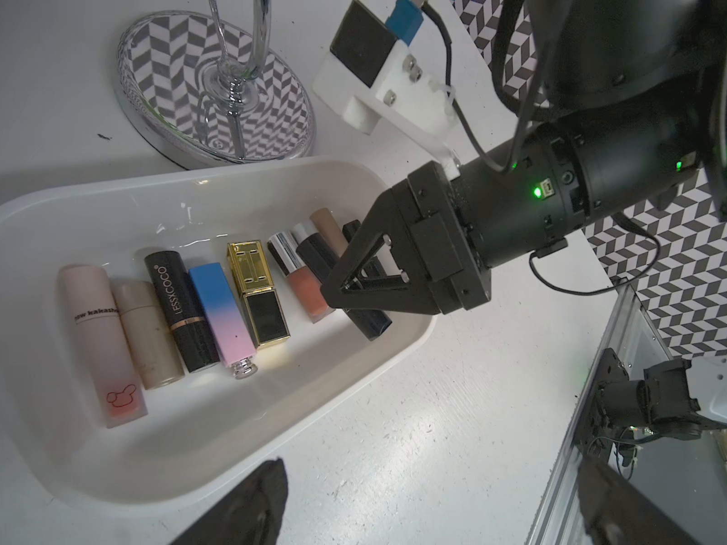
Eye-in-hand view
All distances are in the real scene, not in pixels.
- straight-line distance the point at column 340, row 204 to the point at column 106, row 220: 7in
- the point at column 136, row 283 observed depth: 9in
- est. distance the point at column 529, row 327 to the point at column 505, row 467: 7in
- the point at column 106, row 220 depth from viewpoint: 9in
- farther object (the point at column 381, row 31 | the point at column 505, row 467): the point at column 505, row 467
- estimated depth of the point at column 340, row 204: 13in
